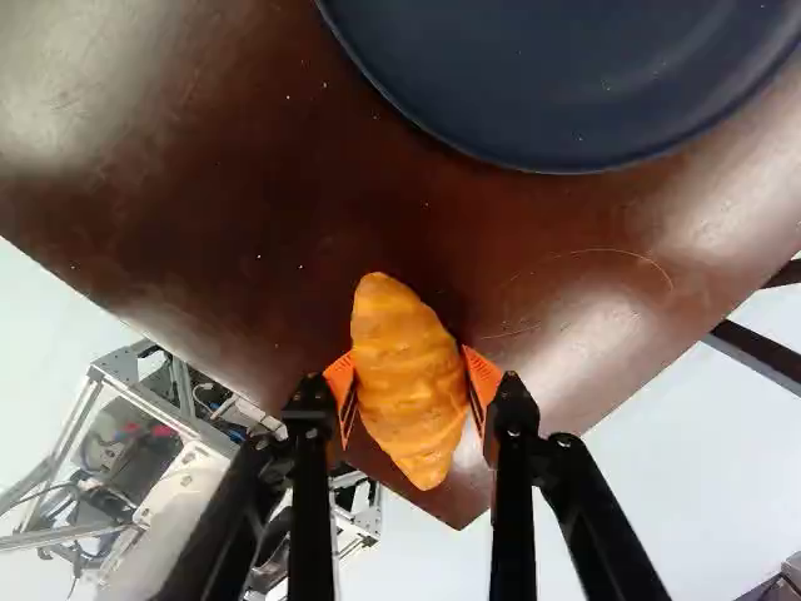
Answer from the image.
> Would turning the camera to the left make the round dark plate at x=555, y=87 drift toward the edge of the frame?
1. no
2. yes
2
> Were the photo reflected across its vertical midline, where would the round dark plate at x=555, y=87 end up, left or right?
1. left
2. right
1
